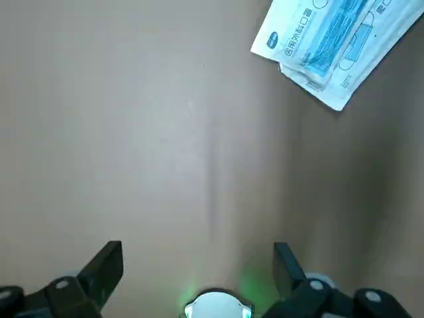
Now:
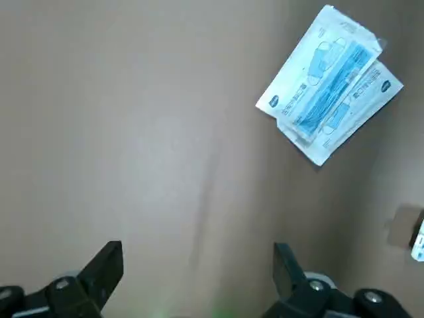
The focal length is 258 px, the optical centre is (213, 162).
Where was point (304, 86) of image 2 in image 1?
[309, 12]
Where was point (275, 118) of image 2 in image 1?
[277, 62]
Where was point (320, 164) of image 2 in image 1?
[340, 109]
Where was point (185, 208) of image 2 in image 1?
[192, 182]
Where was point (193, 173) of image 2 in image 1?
[193, 143]
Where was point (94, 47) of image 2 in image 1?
[45, 16]
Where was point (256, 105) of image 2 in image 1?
[252, 50]
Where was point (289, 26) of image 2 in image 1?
out of view
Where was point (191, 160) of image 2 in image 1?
[187, 130]
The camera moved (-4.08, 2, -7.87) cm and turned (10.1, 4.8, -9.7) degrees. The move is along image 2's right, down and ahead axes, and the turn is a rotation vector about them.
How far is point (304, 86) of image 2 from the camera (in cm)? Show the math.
In image 1: (309, 12)
Lens distortion: small
Corrected for the turn = (309, 12) rotated by (-10.1, -4.8, 9.7) degrees = (297, 85)
Parallax in x = 297 - 304 = -7 px, too small to triangulate
Estimated depth ≈ 55.1 cm
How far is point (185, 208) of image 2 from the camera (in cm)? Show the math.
In image 1: (192, 182)
Lens distortion: small
Corrected for the turn = (192, 182) rotated by (-10.1, -4.8, 9.7) degrees = (162, 223)
Parallax in x = 162 - 185 = -23 px
Pixels from centre = 162 - 213 = -51 px
Depth = (focal length × move right - pixels from centre × move ahead) / parallax = (258 × (-4.08) - (-51) × (-7.87)) / (-23) = (-1052.64 - 401.37) / (-23) = -1454.01 / (-23) = 63.2 cm
